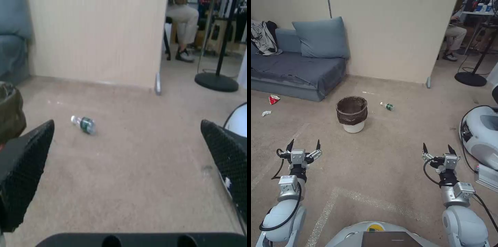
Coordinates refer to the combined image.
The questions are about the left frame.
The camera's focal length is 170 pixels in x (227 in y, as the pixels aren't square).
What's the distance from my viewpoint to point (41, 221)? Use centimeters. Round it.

51cm

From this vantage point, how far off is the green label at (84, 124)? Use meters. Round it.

0.91m

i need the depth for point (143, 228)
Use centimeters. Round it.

54cm

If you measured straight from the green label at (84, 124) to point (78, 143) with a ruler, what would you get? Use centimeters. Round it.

10cm

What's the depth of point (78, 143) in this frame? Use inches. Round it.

33in

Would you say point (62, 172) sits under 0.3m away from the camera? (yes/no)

No

